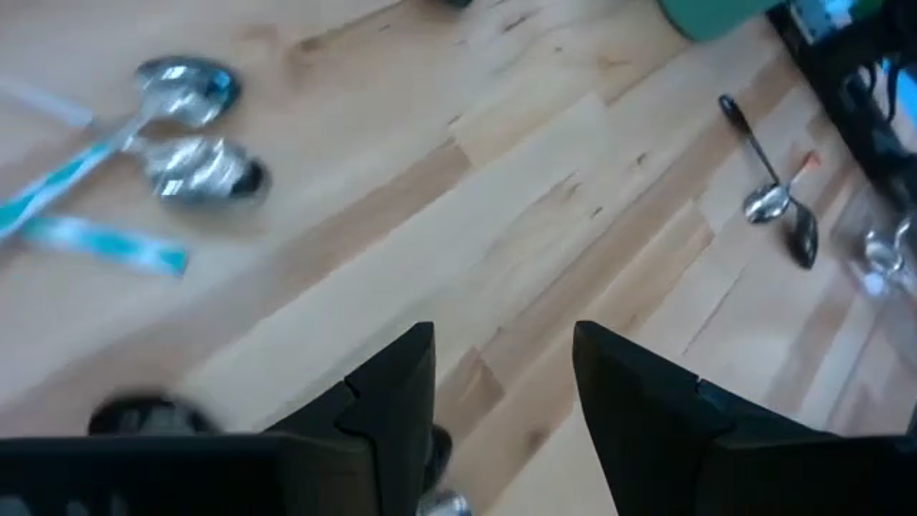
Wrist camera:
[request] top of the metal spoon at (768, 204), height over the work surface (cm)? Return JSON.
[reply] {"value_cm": 1.6}
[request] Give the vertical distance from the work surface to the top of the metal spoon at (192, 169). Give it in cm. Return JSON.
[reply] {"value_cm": 4.2}
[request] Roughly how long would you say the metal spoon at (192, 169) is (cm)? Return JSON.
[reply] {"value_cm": 6.3}
